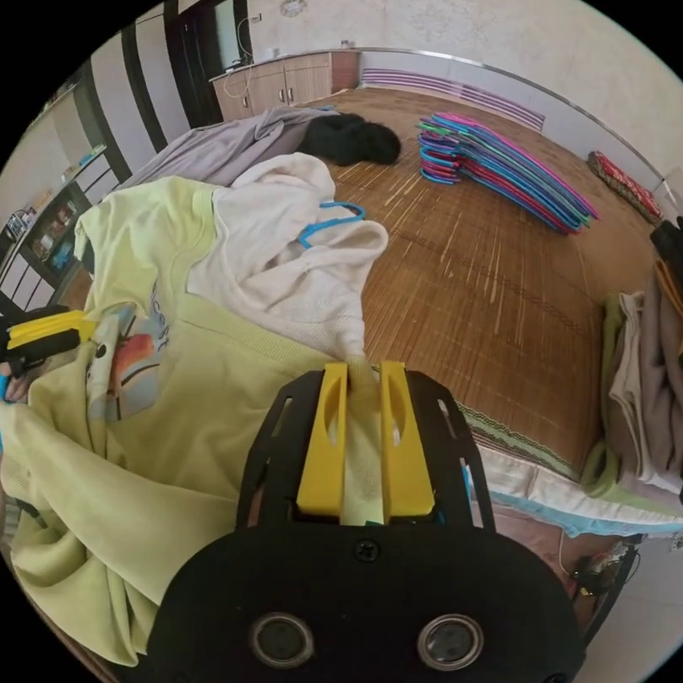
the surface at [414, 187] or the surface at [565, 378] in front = The surface at [565, 378].
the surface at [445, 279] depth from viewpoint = 313 millimetres.
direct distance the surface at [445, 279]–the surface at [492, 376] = 151 millimetres.
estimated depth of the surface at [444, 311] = 288 millimetres.
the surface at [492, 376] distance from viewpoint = 247 millimetres.
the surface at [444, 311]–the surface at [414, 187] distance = 332 millimetres.
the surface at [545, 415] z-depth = 221 millimetres.
